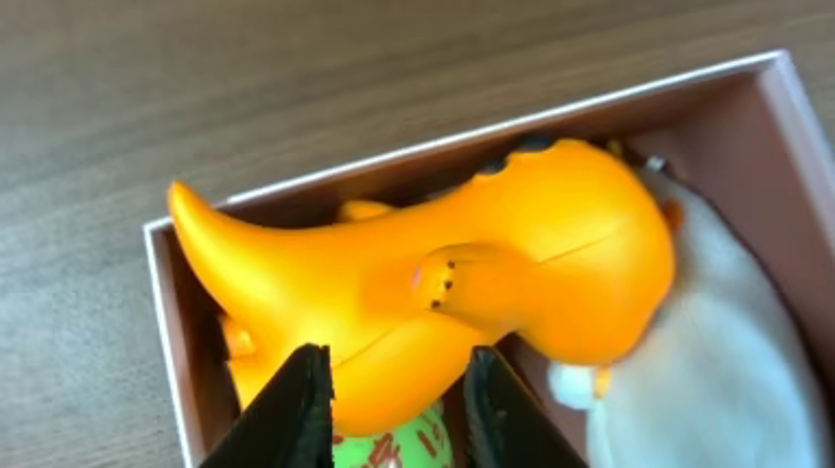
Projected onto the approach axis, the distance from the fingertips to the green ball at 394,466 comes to 7 cm.
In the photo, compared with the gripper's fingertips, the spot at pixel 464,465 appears lower.
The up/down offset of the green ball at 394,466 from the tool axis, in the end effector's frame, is 10 cm down.
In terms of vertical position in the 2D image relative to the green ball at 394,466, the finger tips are further up.
